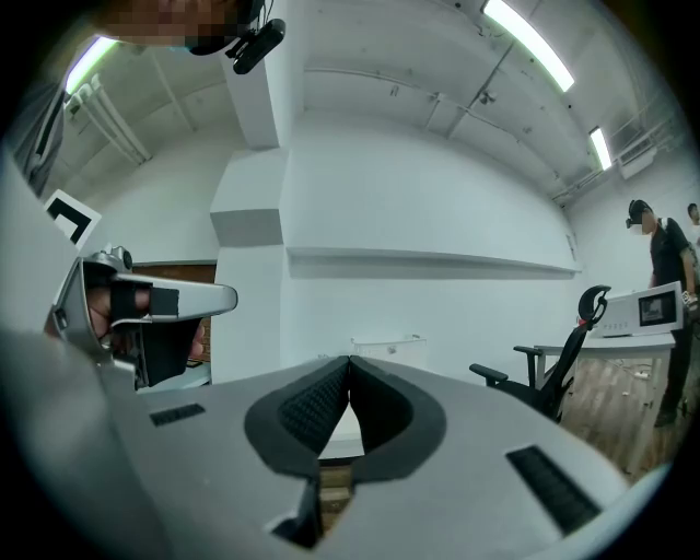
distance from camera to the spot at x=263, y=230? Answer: roughly 79.1cm
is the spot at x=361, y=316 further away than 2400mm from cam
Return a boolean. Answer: false
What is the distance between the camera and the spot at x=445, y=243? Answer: roughly 103.6cm
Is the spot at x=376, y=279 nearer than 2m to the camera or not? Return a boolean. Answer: true
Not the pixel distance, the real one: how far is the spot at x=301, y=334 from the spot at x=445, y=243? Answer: roughly 111.9cm
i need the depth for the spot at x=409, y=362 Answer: roughly 66.8cm
